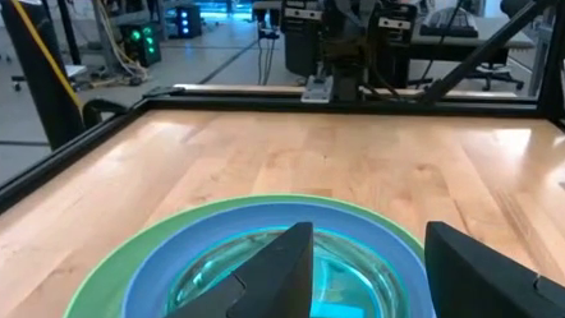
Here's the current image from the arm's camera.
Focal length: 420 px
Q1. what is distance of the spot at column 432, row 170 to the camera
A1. Approx. 51.8 cm

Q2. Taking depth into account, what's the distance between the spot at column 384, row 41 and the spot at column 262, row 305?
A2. Approx. 56.1 cm

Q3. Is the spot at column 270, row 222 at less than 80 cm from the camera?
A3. Yes

